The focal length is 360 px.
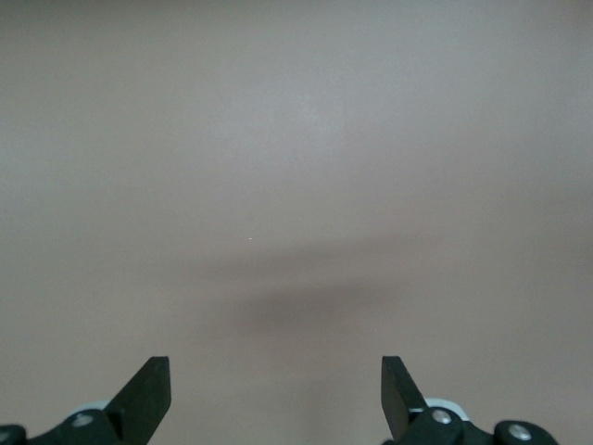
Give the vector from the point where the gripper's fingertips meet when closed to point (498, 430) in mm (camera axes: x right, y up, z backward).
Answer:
(64, 7, 68)

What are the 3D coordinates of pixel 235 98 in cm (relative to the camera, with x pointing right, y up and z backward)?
(-9.8, 19.7, -55.1)

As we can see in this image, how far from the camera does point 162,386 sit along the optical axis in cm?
14.5

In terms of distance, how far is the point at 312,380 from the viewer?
0.623 m

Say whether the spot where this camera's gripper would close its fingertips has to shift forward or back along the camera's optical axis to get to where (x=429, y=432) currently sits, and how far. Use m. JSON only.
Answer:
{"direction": "back", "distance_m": 0.067}

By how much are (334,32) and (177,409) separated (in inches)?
26.71

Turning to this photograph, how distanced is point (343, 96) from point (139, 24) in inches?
12.81

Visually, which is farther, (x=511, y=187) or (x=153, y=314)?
(x=153, y=314)

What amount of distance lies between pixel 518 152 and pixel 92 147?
67.3 centimetres

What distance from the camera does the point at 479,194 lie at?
57.1 cm

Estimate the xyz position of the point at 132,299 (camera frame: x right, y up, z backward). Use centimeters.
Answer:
(-28.1, -12.4, -60.4)

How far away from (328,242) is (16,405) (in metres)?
0.623

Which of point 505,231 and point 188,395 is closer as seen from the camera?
point 505,231

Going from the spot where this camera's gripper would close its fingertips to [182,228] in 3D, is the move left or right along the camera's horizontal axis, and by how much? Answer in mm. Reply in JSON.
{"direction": "left", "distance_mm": 181}

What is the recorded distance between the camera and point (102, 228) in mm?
585

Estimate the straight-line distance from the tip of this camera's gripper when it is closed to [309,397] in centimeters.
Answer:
52.2

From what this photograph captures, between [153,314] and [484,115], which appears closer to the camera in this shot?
[484,115]

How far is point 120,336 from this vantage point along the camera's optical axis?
614 mm

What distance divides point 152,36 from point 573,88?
64.5 cm

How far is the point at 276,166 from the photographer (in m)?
0.567

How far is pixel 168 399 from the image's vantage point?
0.498 ft

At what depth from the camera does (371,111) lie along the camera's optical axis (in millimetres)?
553

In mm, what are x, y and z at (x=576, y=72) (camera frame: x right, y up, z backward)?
(421, 234, -542)

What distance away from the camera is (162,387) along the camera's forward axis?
0.474 feet

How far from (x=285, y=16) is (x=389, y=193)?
0.310 m
